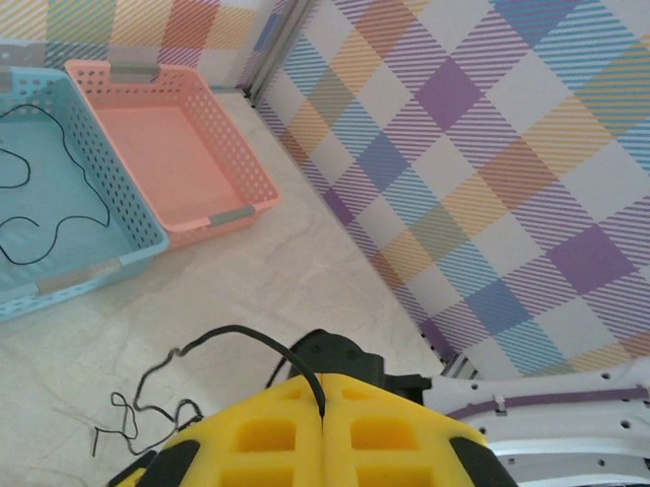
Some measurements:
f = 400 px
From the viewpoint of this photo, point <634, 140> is 538 mm away.
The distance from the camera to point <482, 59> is 623 mm.
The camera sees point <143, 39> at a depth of 639 mm.
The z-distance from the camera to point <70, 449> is 390 mm.
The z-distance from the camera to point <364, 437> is 71 mm.
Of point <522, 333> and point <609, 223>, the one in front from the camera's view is point <609, 223>.
